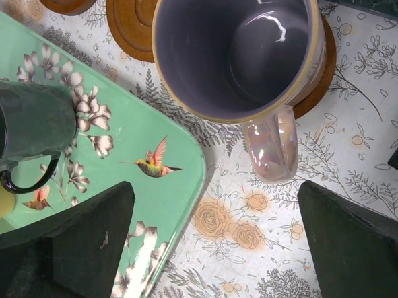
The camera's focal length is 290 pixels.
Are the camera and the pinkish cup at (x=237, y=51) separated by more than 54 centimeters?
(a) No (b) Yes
(a)
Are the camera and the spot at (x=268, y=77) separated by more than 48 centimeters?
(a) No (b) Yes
(a)
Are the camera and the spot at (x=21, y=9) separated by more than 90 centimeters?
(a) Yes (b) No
(b)
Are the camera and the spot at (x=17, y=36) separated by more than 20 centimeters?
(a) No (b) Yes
(b)
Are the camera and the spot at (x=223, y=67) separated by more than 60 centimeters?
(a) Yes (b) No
(b)
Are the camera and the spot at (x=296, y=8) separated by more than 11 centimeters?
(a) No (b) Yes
(b)
